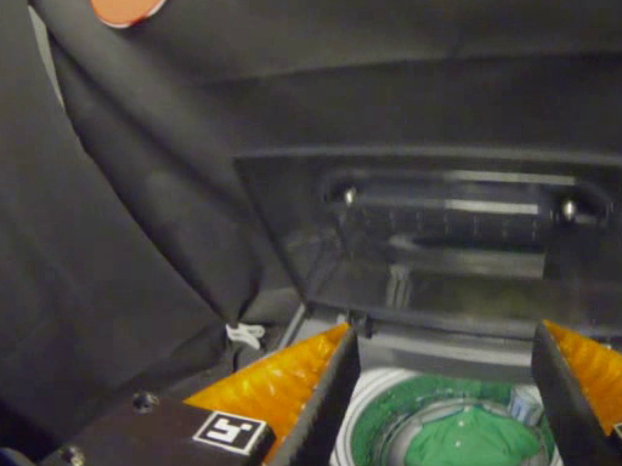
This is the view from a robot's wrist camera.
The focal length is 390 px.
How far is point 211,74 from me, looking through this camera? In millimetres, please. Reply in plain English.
The depth of point 211,74 is 594 mm.

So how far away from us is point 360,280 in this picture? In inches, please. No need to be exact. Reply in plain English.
Looking through the camera, point 360,280 is about 13 in away.

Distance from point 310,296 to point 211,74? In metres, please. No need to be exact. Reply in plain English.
The segment joining point 211,74 and point 310,296 has a length of 0.45 m.

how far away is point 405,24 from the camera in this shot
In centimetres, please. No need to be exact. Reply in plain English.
The camera is separated from point 405,24 by 42 cm.

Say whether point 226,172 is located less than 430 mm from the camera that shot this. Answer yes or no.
no

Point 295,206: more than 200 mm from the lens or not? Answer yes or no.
yes

